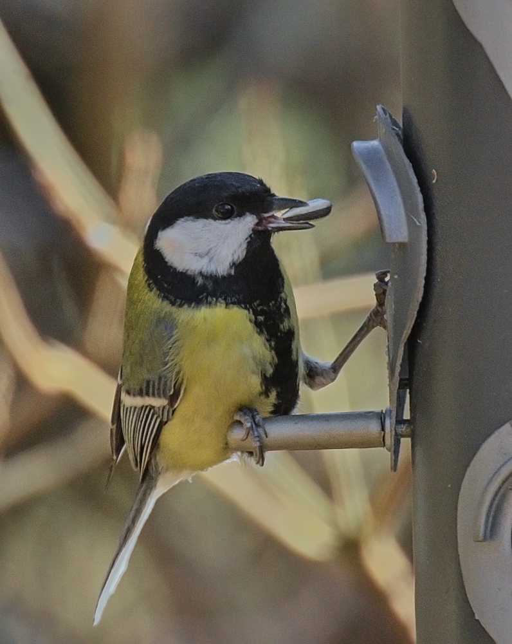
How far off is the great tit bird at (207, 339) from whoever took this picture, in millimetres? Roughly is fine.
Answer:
It's roughly 355 millimetres from the lens.
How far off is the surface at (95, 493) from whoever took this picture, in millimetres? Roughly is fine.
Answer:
It's roughly 491 millimetres from the lens.
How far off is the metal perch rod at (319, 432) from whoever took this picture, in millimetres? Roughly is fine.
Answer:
It's roughly 308 millimetres from the lens.
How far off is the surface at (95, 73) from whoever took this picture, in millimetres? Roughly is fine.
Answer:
It's roughly 472 millimetres from the lens.
